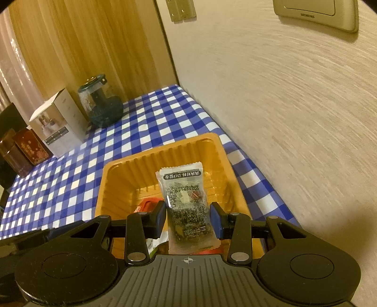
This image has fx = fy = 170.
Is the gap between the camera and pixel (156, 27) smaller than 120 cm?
Yes
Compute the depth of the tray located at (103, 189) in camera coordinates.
~26.8 cm
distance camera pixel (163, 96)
~58.4 cm
